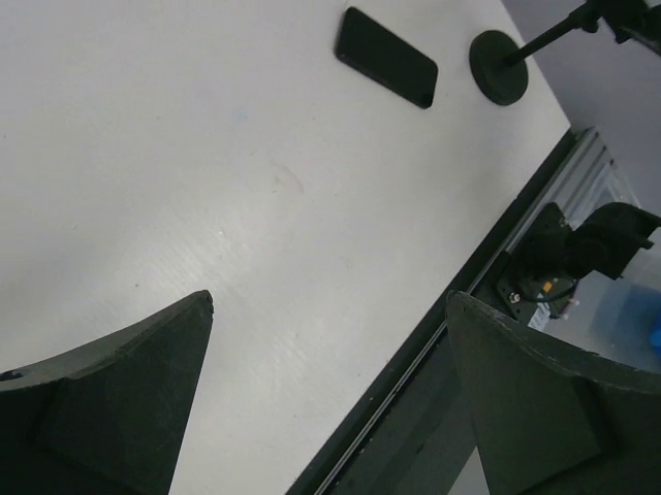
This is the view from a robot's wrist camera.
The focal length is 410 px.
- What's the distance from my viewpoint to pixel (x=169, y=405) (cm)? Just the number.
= 11.1
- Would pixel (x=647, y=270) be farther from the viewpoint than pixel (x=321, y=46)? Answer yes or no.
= yes
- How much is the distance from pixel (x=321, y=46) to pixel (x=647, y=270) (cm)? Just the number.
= 72.0
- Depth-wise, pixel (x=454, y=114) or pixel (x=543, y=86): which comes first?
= pixel (x=454, y=114)
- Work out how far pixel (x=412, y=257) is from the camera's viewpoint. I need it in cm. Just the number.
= 49.0
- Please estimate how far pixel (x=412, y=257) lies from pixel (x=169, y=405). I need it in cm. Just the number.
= 40.7
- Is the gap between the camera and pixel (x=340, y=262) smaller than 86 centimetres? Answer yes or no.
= yes
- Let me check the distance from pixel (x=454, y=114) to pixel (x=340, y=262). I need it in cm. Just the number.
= 27.8
